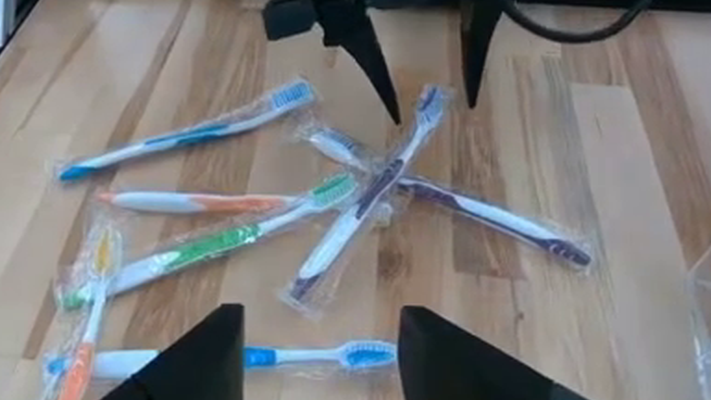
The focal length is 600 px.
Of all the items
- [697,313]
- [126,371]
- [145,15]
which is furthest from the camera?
[145,15]

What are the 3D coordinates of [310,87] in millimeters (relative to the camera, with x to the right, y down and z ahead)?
(-35, -81, 440)

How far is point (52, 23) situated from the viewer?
1.628 ft

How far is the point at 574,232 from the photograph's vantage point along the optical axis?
0.384 m

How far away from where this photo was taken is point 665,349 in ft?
1.104

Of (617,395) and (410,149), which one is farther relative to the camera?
(410,149)

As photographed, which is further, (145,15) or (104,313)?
(145,15)

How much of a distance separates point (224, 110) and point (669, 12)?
381 millimetres

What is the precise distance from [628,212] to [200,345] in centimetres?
36.7

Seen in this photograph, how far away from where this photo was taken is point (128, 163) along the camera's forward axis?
39.3 centimetres

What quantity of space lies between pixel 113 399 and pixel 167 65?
0.437 meters

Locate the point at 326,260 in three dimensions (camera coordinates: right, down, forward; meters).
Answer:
(-0.018, 0.036, 0.354)

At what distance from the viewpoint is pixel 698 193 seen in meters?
0.413

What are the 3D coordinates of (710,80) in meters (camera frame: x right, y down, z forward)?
(0.258, -0.087, 0.490)

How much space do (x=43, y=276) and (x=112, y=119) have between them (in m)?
0.138

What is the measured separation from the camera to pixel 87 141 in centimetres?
40.5

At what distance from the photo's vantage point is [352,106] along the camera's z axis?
0.446m

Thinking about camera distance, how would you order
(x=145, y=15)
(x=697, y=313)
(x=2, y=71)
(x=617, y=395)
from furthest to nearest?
1. (x=145, y=15)
2. (x=2, y=71)
3. (x=697, y=313)
4. (x=617, y=395)

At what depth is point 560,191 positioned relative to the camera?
1.329 feet

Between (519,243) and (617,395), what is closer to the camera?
(617,395)

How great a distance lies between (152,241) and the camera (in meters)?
0.353

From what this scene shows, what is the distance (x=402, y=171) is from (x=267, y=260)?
0.108m

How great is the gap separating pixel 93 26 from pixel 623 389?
18.42 inches
